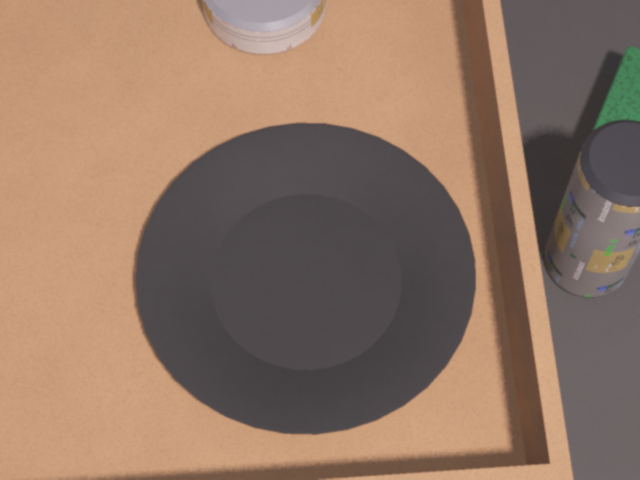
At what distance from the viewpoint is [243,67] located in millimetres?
869

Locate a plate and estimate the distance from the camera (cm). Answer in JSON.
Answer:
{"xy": [306, 278], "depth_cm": 79.9}

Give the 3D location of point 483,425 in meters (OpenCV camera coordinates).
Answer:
(0.097, 0.110, 0.763)

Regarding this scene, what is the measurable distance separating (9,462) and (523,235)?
1.071ft

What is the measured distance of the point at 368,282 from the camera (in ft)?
2.617

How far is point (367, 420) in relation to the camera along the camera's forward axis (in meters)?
0.746

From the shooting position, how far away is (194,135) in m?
0.847

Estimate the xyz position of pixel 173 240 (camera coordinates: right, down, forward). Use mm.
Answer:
(-91, 0, 800)

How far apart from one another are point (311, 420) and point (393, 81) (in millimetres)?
246

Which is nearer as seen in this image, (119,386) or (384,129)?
(119,386)

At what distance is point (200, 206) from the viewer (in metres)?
0.811

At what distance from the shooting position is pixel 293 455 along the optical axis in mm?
756

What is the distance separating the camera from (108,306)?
31.34 inches

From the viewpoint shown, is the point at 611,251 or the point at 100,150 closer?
the point at 611,251

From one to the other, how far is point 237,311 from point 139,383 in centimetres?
7.3

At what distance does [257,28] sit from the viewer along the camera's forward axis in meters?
0.844
